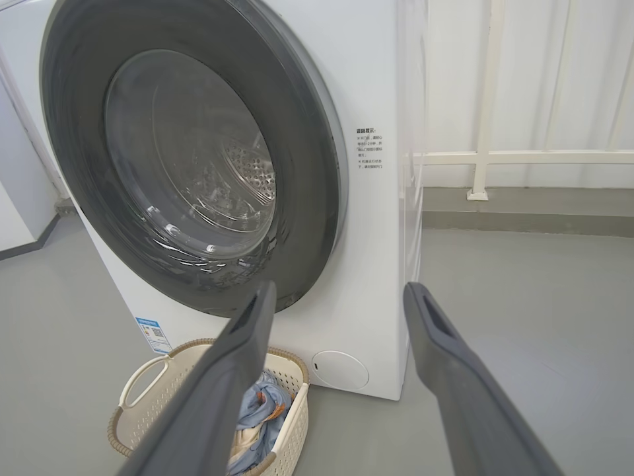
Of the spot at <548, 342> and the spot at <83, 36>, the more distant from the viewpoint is the spot at <548, 342>.
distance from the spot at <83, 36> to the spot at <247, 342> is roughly 483 mm
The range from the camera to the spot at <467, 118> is 1048 mm.
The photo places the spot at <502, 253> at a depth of 951 mm.
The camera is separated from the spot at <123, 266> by 627 mm.
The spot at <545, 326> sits 688 mm from the camera.
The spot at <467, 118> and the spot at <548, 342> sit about 728 mm from each other.
